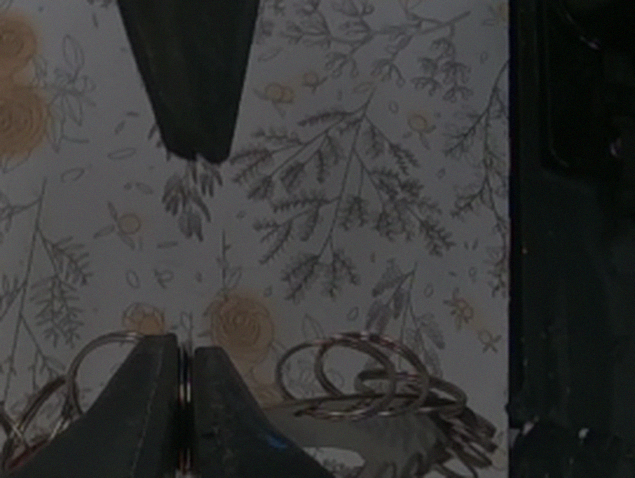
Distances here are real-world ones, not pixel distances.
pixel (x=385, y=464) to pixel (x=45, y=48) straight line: 23.8 cm
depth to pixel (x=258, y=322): 37.9 cm
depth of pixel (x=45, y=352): 35.0 cm
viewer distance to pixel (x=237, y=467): 9.1 cm
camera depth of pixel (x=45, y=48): 41.4 cm
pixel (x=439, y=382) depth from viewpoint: 38.5 cm
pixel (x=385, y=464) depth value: 35.8 cm
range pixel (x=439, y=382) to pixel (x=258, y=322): 7.8 cm
